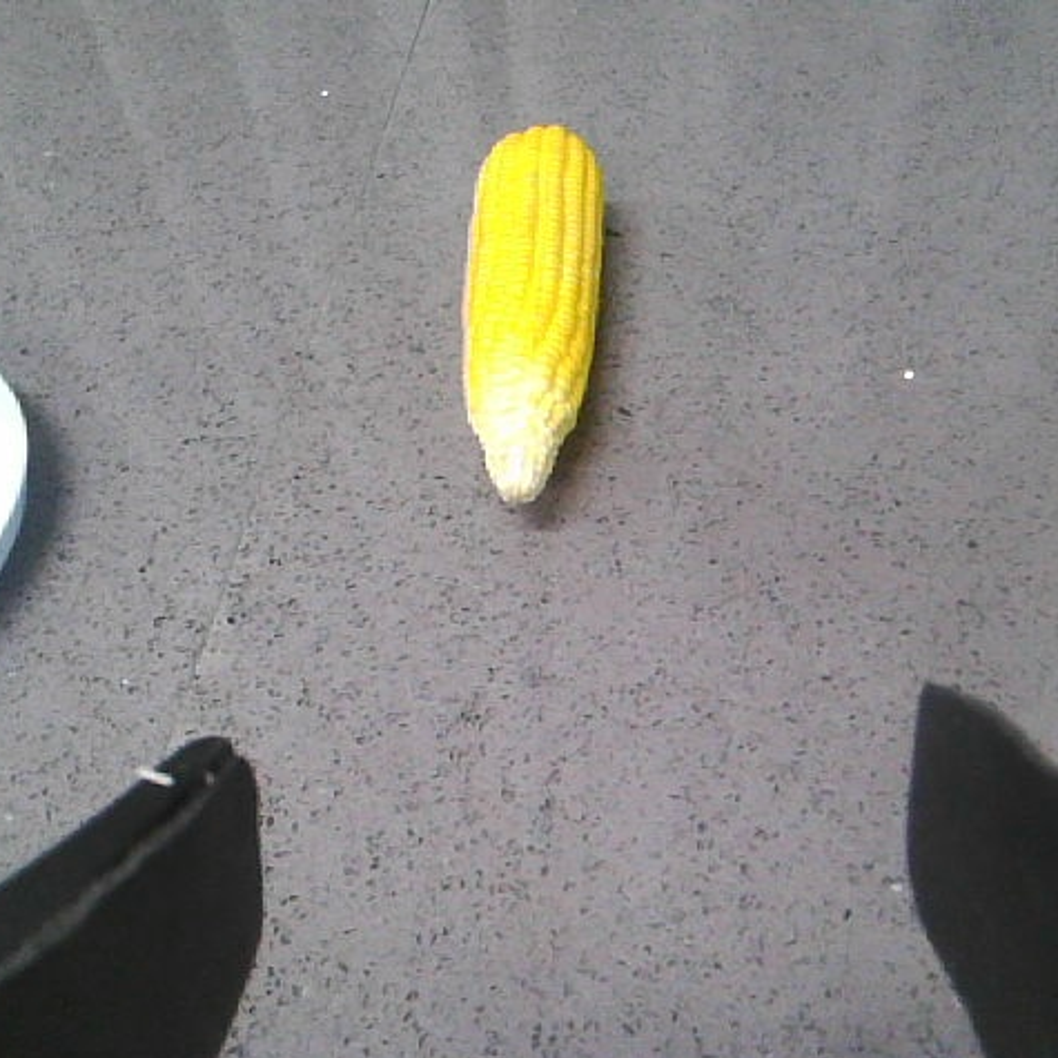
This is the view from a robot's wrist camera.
**Question:** Determine whether the corn at pixel (535, 234) is narrower than 6.4 centimetres. Answer yes or no.
**Answer:** Yes.

